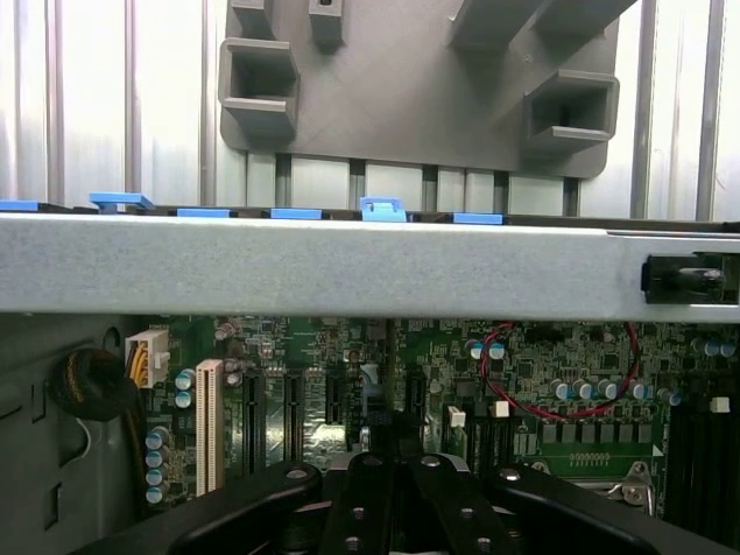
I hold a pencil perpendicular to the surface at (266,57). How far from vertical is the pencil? 83°
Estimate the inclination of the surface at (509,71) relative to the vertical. 89°
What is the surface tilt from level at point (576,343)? 2°
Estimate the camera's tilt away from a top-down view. 4°
